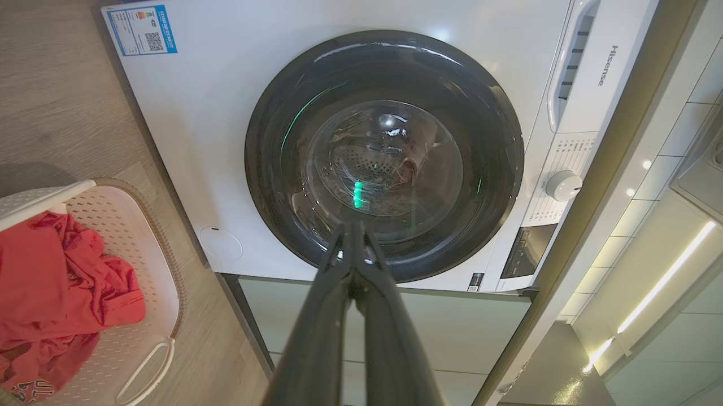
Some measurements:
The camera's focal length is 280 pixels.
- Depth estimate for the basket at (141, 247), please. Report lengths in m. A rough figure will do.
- 0.43 m
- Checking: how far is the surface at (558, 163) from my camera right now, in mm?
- 454 mm
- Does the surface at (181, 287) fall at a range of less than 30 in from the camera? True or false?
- true
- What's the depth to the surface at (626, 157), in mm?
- 427 mm
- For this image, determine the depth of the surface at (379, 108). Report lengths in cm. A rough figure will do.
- 46 cm
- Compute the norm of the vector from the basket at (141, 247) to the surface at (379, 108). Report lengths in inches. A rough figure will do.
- 17 in
